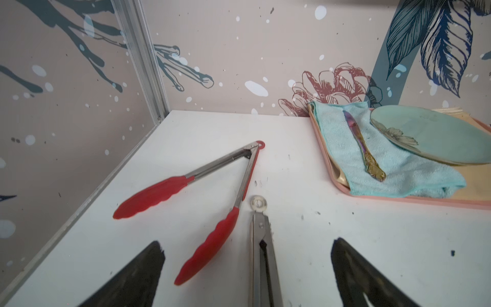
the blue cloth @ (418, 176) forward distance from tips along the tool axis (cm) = 13.8
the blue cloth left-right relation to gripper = right
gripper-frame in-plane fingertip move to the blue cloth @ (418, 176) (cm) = right by 24.5, down by 5.2
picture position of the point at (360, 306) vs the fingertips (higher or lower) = lower
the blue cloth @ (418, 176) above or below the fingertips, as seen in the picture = above
